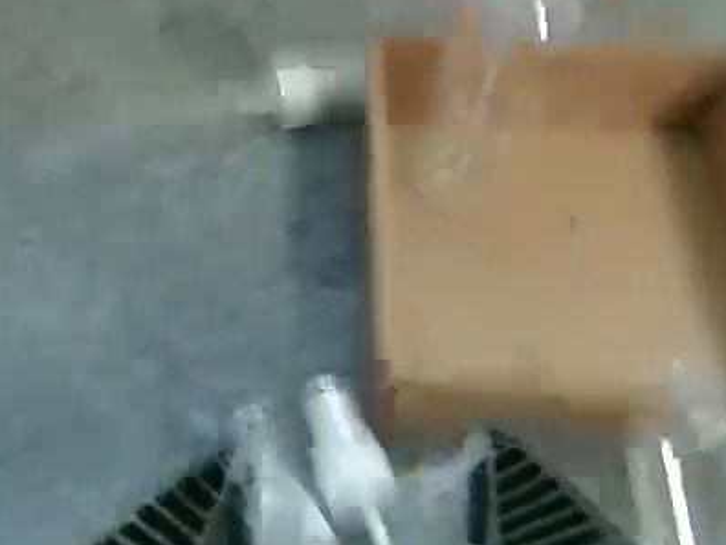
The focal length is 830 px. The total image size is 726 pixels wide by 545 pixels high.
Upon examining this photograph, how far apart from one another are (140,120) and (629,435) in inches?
8.70

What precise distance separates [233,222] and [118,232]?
43 mm

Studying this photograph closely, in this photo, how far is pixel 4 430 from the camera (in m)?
0.259

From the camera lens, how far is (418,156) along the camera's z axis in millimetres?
337

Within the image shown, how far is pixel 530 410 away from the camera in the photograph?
267mm

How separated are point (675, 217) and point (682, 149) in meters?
0.036

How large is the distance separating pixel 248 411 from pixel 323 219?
0.277 feet

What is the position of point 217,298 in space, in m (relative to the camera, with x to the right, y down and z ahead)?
(-0.052, 0.009, 0.294)

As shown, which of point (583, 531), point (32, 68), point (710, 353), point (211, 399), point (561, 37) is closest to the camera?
point (583, 531)

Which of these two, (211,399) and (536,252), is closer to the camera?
(211,399)

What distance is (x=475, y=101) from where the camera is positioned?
0.344m

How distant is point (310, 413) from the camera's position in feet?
0.885

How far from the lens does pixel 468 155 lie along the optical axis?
0.340 m

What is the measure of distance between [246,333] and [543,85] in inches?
6.42

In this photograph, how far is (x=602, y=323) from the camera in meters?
0.302

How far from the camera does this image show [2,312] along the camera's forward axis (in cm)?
28.3

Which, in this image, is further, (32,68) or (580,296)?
(32,68)

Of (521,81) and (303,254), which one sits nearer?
(303,254)

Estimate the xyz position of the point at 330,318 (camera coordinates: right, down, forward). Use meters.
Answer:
(-0.011, 0.016, 0.294)

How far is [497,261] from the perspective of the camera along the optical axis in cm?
31.3

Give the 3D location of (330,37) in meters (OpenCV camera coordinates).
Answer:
(-0.014, -0.103, 0.372)

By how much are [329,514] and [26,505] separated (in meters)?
0.094

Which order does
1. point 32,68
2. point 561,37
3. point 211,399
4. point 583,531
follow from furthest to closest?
1. point 561,37
2. point 32,68
3. point 211,399
4. point 583,531
